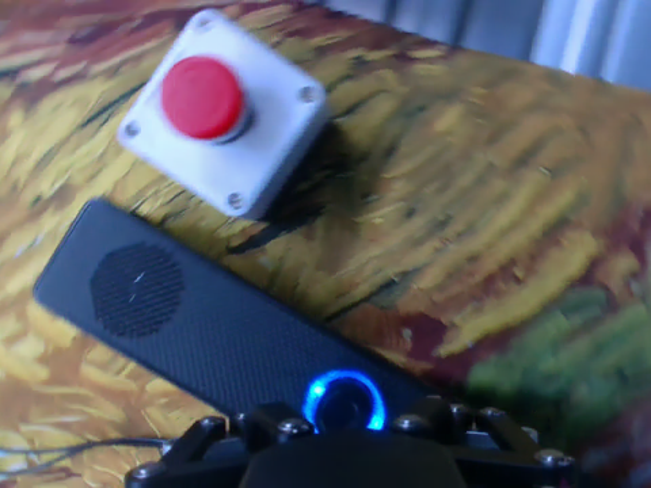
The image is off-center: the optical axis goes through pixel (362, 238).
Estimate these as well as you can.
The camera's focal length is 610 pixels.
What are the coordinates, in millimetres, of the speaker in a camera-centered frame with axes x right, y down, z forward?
-104, 25, 287
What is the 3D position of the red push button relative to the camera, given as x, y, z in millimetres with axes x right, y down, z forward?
-63, -57, 245
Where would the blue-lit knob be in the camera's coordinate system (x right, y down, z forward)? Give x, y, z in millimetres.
-4, 68, 278
